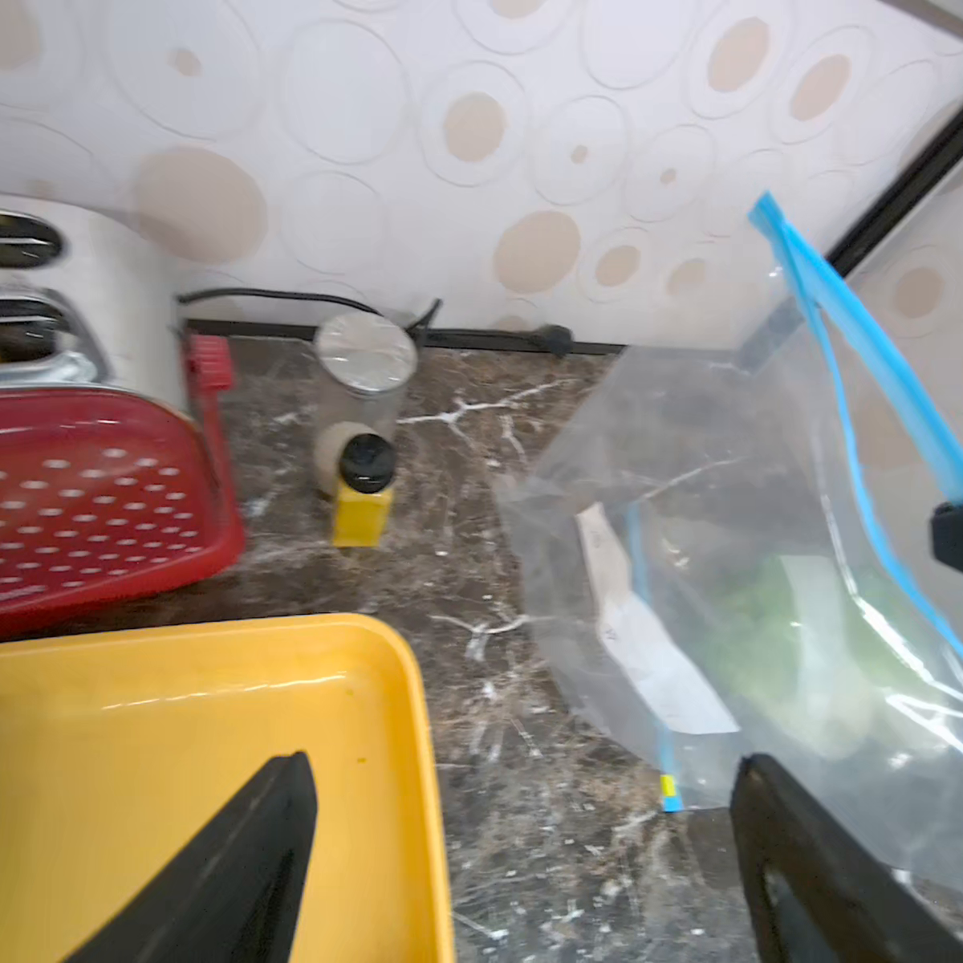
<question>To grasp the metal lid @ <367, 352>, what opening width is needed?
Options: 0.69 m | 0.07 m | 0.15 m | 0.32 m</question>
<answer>0.07 m</answer>
